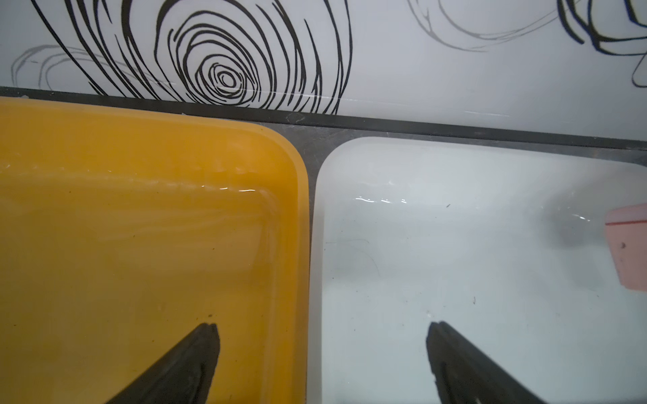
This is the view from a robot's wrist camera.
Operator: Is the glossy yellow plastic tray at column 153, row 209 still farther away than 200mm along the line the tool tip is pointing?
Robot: no
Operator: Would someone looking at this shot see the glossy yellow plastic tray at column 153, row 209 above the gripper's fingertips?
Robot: yes
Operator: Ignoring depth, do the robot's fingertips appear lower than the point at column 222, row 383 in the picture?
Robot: no
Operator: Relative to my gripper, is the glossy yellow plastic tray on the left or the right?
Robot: left
